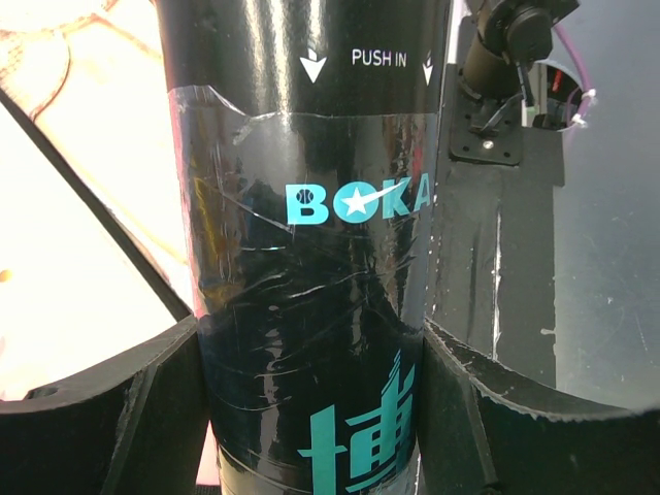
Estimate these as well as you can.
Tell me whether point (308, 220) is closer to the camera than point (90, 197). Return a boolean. True
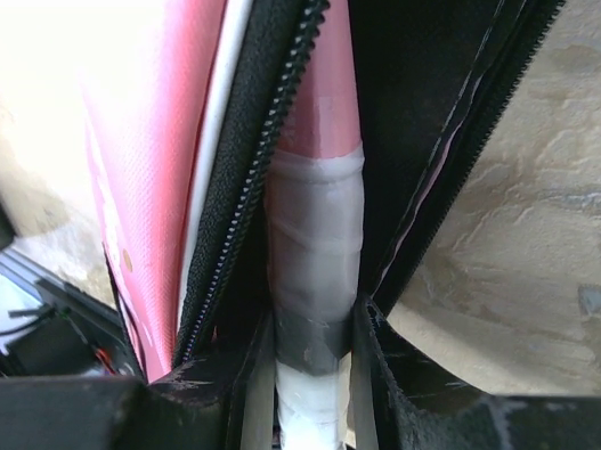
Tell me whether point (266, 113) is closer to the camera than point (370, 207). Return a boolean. True
